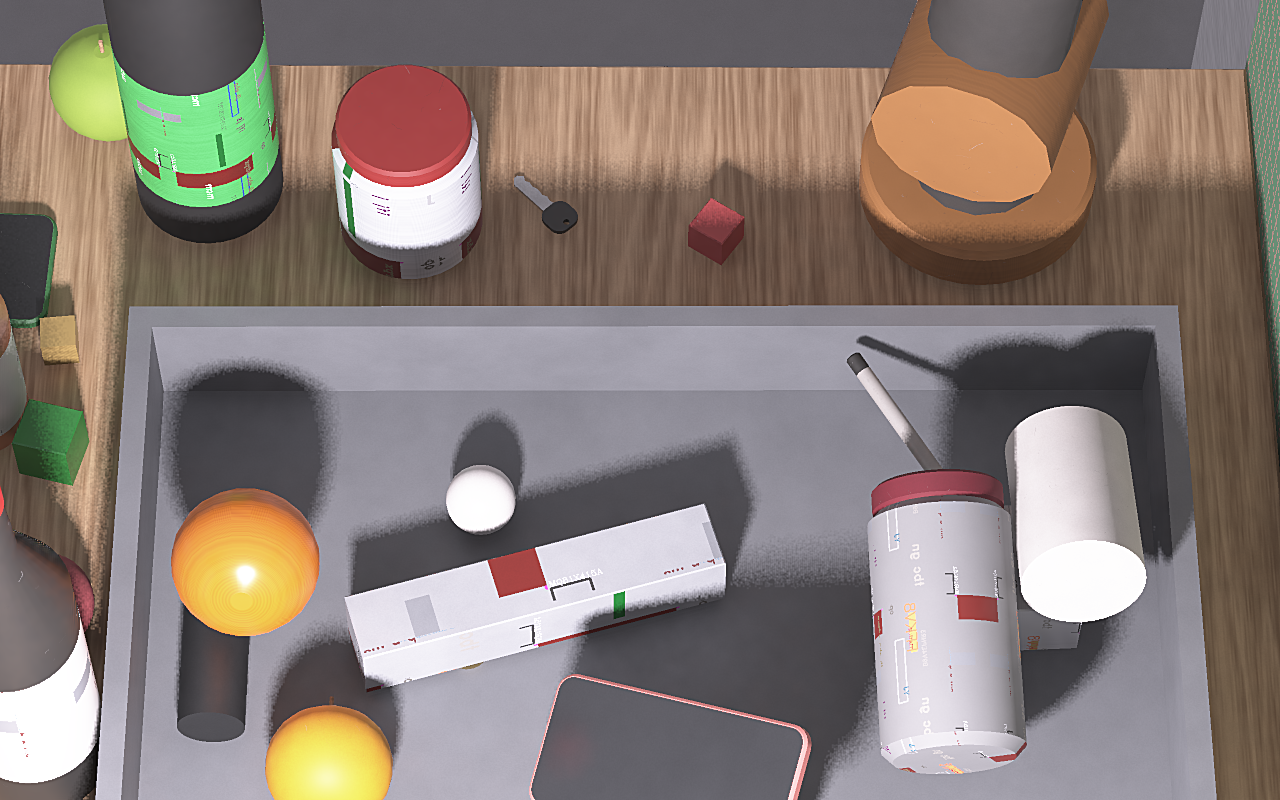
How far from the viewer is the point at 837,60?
292.6 centimetres

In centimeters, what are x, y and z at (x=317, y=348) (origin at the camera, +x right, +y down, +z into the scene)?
(-18.6, -3.0, 243.2)

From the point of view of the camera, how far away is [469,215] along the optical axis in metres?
2.49

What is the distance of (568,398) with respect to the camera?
247.1 centimetres

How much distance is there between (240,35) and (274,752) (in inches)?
15.92

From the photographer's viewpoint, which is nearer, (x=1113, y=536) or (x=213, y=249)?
(x=1113, y=536)

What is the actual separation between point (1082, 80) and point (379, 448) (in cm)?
45.8

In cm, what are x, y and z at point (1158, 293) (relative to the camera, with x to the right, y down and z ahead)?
(30.8, -6.3, 251.2)

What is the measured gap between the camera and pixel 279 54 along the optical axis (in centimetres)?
292.2

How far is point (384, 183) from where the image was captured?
2429 millimetres

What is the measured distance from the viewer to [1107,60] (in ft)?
9.60

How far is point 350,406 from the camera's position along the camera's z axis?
2.47 metres

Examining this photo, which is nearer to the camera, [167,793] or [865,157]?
[167,793]

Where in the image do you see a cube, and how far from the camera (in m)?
(59, 340), 2.470 m

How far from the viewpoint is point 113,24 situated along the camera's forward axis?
2368 millimetres

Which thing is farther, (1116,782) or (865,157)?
(865,157)

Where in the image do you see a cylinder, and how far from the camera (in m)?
[211,682], 2.335 m

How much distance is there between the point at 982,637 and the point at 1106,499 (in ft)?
0.34

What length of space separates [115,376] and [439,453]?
19.9cm
